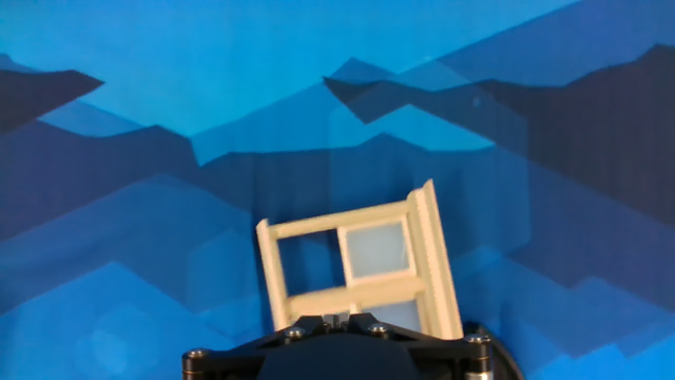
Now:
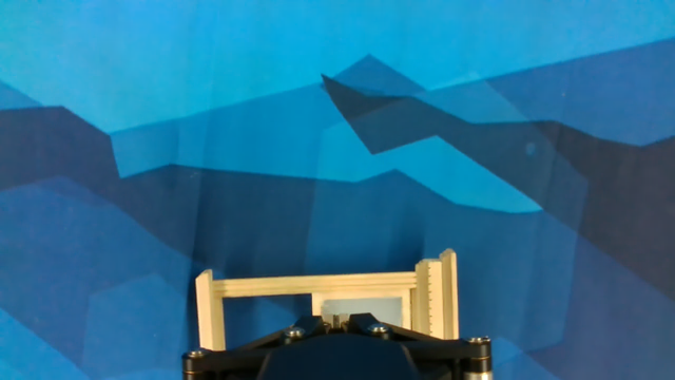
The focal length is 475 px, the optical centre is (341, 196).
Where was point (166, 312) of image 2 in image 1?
[240, 255]
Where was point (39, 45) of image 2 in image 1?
[136, 88]
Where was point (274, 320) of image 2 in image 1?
[315, 253]
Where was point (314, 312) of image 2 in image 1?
[342, 241]
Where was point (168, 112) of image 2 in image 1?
[223, 118]
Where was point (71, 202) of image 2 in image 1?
[169, 187]
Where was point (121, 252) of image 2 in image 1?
[206, 217]
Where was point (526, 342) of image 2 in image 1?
[501, 244]
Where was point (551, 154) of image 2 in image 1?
[493, 103]
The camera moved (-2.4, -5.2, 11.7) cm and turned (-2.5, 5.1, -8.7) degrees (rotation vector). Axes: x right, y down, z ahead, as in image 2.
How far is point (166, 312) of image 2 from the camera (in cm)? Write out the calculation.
In image 1: (240, 255)
Lens distortion: small
Corrected for the turn = (240, 255) rotated by (2.5, -5.1, 8.7) degrees = (189, 216)
Shift in y = 216 - 312 = -96 px
Pixels from centre = 216 - 196 = 20 px
Depth = (focal length · move down - pixels from centre · move ahead) / shift = (475 · (-5.2) - 20 · 11.7) / (-96) = (-2470 - 234) / (-96) = -2704 / (-96) = 28.2 cm
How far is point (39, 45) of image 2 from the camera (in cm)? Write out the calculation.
In image 1: (136, 88)
Lens distortion: small
Corrected for the turn = (136, 88) rotated by (2.5, -5.1, 8.7) degrees = (103, 26)
Shift in x = 103 - 39 = 64 px
Pixels from centre = 103 - 341 = -238 px
Depth = (focal length · move right - pixels from centre · move ahead) / shift = (475 · (-2.4) - (-238) · 11.7) / 64 = (-1140 - (-2784.6)) / 64 = 1644.6 / 64 = 25.7 cm
